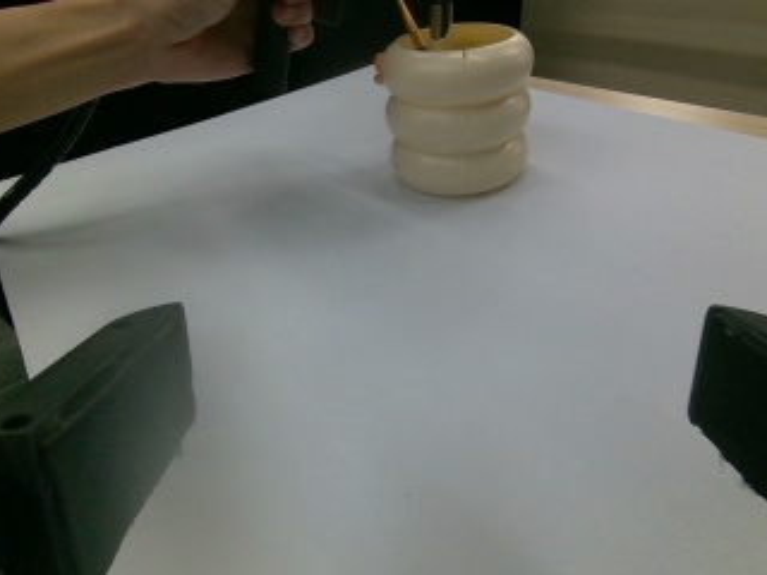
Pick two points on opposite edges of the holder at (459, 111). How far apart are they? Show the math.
Real span ≈ 9.5 cm
Opposite edges: (389, 96), (530, 104)
Span in the image = sqrt((530 - 389)^2 + (104 - 96)^2) = 141 px
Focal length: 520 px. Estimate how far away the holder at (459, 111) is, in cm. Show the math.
Distance from the camera = focal length * real span / span in the image = 520 * 9.5 / 141 = 35.0 cm
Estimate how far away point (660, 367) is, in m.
0.227
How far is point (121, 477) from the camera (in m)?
0.068
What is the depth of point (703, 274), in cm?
27.4
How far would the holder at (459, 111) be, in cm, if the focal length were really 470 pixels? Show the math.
Distance from the camera = focal length * real span / span in the image = 470 * 9.5 / 141 = 31.7 cm
